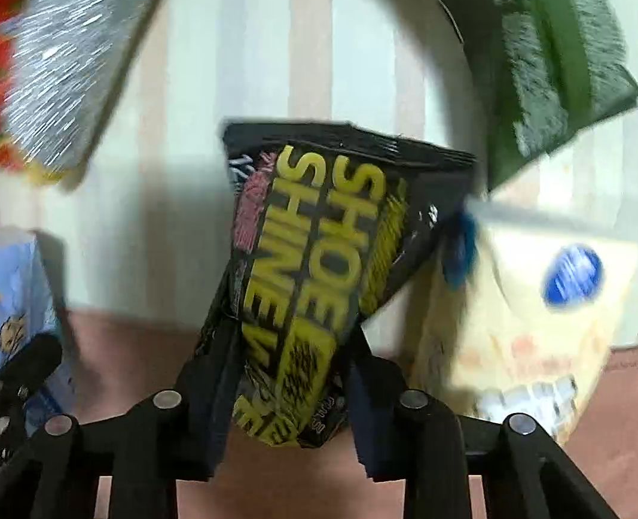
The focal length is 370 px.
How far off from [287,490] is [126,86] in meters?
0.166

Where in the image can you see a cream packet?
(529, 318)

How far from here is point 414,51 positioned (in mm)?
88

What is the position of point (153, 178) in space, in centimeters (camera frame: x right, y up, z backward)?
(-5.2, 2.5, -10.6)

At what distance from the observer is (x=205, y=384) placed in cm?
8.3

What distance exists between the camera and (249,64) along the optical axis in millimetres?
94

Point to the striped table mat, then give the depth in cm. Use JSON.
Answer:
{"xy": [232, 36], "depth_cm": 9.2}

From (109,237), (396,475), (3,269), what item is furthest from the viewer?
(109,237)

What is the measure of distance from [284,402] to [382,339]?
3.7cm

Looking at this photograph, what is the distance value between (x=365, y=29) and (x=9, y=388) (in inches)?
5.63

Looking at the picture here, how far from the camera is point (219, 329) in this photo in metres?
0.101

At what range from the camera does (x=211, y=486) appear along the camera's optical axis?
0.141 m

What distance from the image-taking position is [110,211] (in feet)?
0.363

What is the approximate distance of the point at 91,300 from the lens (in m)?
0.121

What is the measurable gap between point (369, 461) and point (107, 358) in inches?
4.44

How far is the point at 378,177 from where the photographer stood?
88 millimetres

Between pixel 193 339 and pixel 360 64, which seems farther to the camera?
pixel 193 339

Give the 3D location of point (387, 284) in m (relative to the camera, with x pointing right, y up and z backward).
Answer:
(0.018, -0.007, -0.098)

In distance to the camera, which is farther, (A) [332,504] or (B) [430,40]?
(A) [332,504]

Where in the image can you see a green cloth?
(513,26)
